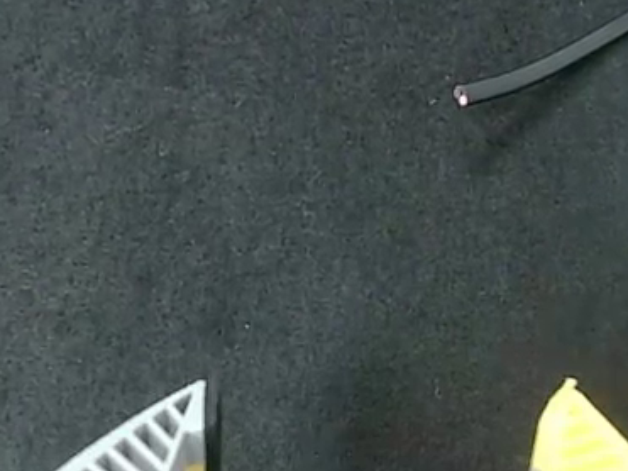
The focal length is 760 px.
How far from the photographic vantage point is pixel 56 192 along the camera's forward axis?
0.581 feet

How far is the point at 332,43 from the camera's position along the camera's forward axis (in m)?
0.194

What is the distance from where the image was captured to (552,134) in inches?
7.38

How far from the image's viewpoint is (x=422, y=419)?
0.536ft

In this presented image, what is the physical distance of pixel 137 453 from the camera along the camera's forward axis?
0.104 metres

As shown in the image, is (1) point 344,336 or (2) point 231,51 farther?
(2) point 231,51

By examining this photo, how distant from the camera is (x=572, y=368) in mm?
169

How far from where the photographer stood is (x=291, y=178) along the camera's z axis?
7.12 inches

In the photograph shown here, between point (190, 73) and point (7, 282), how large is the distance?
2.61 inches

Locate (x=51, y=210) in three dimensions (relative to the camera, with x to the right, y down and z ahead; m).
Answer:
(-0.061, -0.006, 0.175)

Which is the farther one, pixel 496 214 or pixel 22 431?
pixel 496 214

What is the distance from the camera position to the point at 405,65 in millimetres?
192

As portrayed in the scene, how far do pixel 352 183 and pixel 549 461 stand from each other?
0.272 feet

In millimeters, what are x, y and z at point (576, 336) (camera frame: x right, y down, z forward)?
(58, 22, 171)

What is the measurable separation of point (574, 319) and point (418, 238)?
0.126 ft

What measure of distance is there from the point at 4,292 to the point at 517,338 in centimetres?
11.5

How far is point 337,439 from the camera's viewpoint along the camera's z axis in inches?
6.34

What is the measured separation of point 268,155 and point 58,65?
0.186 ft

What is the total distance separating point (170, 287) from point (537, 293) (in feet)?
0.270

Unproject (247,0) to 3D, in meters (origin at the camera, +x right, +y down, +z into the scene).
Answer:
(-0.017, -0.058, 0.197)
